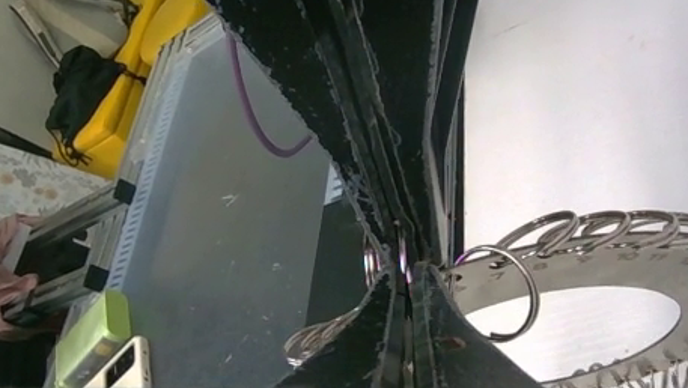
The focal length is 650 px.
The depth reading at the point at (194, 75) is 93.2 cm.
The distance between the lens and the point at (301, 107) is 13.1 cm.
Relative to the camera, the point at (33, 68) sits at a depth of 276.0 cm.
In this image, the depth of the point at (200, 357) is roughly 61.5 cm.
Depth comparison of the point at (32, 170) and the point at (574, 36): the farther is the point at (32, 170).
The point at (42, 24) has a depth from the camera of 273.8 cm.
